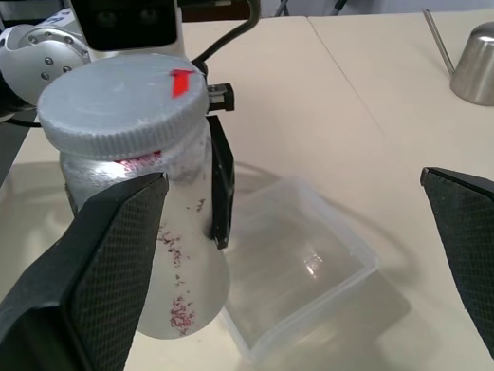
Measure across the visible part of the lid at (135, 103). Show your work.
Real size ≈ 4.9 cm
Edges: (42, 124), (206, 89)
Size in the image = √((206 - 42)² + (124 - 89)²) = 168 px
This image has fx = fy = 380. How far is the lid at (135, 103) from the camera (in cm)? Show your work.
Distance = focal length · real size / size in the image = 380 · 4.9 / 168 = 11.1 cm
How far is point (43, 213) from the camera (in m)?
0.33
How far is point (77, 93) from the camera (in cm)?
11.8
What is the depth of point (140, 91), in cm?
11.8
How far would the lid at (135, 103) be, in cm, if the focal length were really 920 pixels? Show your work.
Distance = focal length · real size / size in the image = 920 · 4.9 / 168 = 26.8 cm
